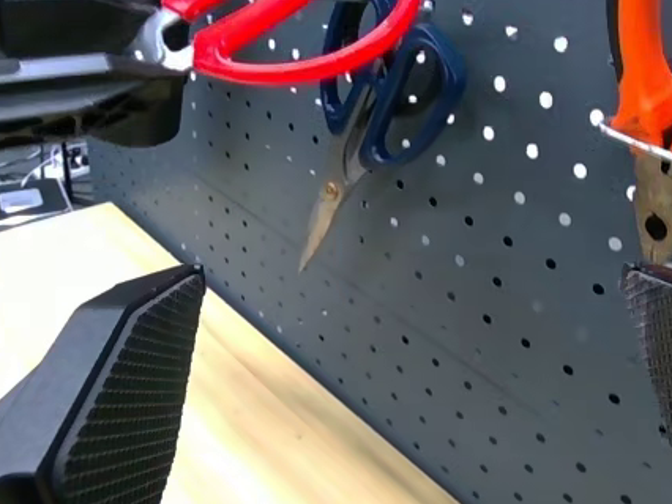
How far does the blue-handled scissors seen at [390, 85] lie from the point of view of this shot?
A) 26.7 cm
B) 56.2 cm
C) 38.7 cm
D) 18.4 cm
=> A
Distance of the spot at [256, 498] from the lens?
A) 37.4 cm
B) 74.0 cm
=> A
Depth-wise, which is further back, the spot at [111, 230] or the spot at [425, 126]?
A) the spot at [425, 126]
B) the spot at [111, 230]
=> B
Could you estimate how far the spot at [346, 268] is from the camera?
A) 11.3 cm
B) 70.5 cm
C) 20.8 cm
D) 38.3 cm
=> D
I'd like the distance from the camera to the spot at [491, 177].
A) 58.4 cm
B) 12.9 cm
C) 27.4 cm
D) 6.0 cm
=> C
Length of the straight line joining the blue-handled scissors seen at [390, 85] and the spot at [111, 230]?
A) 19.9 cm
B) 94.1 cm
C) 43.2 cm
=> C
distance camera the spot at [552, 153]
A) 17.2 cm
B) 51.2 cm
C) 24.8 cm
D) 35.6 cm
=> C
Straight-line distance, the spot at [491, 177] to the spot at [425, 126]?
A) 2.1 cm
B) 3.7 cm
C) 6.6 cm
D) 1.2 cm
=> B
